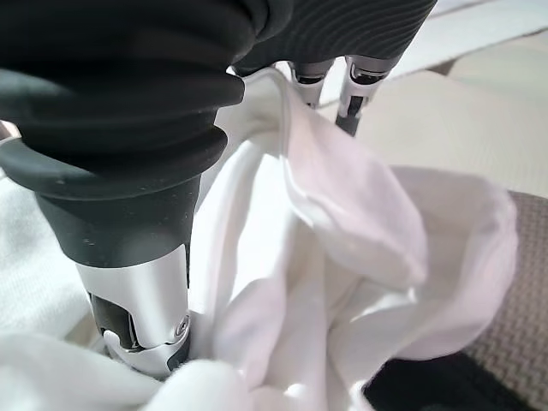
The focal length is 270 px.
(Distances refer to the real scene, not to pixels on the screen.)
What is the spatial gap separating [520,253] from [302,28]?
0.415ft

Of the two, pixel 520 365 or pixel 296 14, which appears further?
pixel 520 365

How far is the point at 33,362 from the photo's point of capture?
0.086 meters

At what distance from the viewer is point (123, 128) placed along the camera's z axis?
0.162ft

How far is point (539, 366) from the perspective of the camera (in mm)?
95

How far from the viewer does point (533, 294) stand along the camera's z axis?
10.8cm

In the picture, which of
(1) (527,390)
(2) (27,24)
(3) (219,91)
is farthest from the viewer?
(1) (527,390)

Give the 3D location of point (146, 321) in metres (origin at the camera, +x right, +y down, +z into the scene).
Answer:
(-0.030, 0.027, 0.071)

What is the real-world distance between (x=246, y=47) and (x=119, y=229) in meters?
0.047

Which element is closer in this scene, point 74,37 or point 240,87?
point 74,37

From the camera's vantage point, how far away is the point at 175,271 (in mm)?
68

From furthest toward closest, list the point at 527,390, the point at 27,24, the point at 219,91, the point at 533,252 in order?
1. the point at 533,252
2. the point at 527,390
3. the point at 219,91
4. the point at 27,24

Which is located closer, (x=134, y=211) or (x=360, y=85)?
(x=134, y=211)

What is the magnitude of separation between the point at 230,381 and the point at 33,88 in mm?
81

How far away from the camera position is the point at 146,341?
7.5cm

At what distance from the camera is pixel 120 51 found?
44mm

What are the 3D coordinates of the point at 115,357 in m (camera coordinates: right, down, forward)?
(-0.042, 0.041, 0.080)

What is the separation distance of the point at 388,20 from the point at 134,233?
8.6 cm

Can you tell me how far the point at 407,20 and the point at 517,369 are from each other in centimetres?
12.3

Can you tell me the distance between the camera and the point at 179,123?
0.055 metres

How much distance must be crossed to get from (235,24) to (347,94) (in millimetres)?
85

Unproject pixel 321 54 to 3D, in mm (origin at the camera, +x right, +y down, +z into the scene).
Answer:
(20, -53, 89)

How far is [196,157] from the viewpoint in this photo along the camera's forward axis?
2.32 inches
